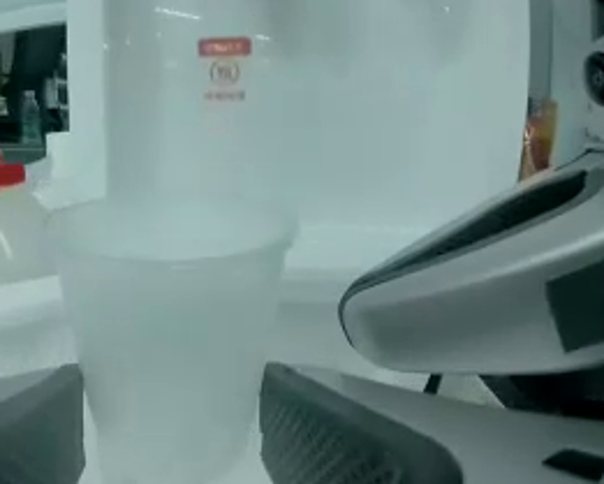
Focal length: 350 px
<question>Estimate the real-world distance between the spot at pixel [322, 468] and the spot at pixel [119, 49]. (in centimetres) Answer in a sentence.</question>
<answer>The spot at pixel [119, 49] lies at a distance from the spot at pixel [322, 468] of about 22.7 cm.</answer>
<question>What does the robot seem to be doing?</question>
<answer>It seems to be gripping or about to grip a translucent plastic cup.</answer>
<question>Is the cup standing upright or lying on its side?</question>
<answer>The cup is upright.</answer>
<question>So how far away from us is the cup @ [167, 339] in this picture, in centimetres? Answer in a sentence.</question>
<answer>From where the picture was taken, the cup @ [167, 339] is about 8.4 cm away.</answer>
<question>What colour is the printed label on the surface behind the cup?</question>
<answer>The printed label is red.</answer>
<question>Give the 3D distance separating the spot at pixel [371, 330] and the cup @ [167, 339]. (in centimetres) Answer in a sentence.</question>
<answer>The Euclidean distance from the spot at pixel [371, 330] to the cup @ [167, 339] measures 5.9 cm.</answer>
